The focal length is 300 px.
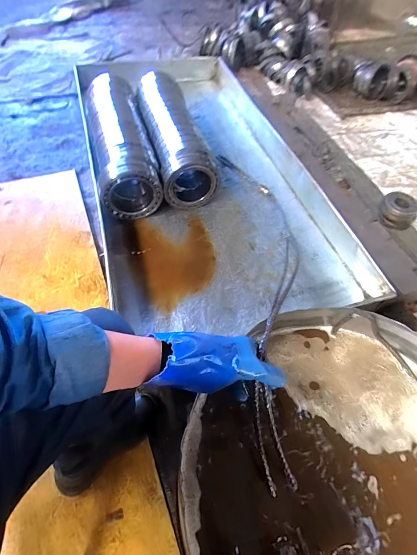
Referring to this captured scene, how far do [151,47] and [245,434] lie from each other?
2403 millimetres

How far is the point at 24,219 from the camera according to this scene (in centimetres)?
109.8

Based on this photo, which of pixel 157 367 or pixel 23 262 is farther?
pixel 23 262

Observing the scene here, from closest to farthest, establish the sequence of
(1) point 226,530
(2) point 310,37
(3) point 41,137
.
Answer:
(1) point 226,530, (3) point 41,137, (2) point 310,37

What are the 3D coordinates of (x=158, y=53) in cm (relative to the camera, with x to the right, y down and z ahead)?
(-31.9, -143.1, 189.8)

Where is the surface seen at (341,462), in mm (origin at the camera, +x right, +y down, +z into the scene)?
(223, 311, 499)

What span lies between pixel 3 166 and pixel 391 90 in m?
1.890

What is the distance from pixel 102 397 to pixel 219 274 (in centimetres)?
52.5

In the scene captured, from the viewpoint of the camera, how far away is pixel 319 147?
117.2cm

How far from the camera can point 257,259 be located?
2.961 feet

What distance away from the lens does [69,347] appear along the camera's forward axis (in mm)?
320

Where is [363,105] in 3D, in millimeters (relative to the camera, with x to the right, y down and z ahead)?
(780, -870, 1502)

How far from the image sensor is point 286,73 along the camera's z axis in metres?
1.531

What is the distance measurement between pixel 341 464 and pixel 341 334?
240 millimetres

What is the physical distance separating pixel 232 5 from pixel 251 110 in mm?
1295

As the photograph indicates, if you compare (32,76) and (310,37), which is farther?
(32,76)

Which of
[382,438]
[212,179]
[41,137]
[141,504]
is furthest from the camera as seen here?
[41,137]

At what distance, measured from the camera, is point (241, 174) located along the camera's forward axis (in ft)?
3.528

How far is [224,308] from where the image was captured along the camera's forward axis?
822mm

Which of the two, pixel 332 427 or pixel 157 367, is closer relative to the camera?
pixel 157 367

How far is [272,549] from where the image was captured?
1.415ft

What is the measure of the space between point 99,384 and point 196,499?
10.49 inches

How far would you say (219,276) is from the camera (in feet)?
2.855
